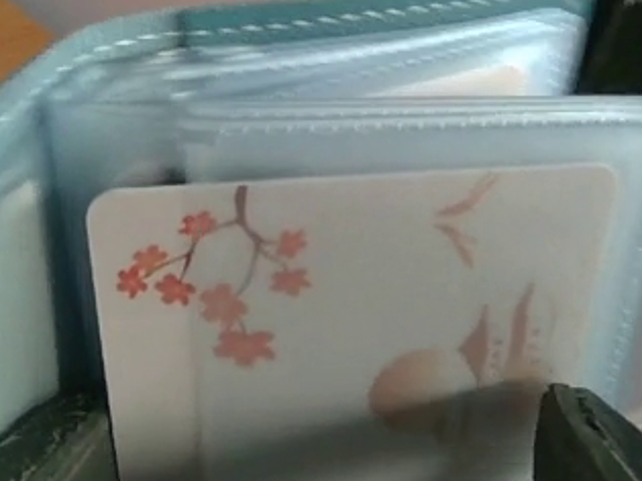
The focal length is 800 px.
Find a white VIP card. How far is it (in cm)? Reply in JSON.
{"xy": [369, 331], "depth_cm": 8.6}
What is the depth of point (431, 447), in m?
0.093
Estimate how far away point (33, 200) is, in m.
0.079
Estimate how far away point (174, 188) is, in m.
0.076
